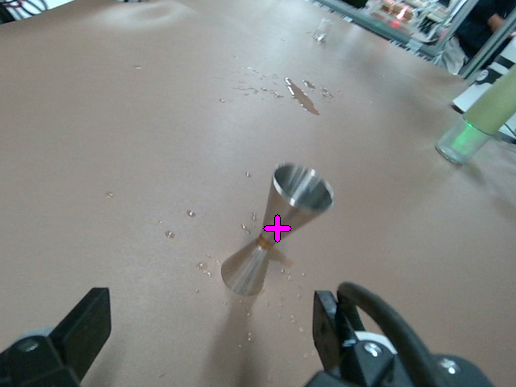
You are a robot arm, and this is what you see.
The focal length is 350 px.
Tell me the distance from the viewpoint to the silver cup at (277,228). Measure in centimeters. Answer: The camera is 25.6 centimetres from the silver cup at (277,228).
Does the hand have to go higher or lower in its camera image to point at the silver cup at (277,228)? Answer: Up in the wrist-cam view.
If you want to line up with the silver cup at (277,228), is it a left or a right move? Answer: Right.
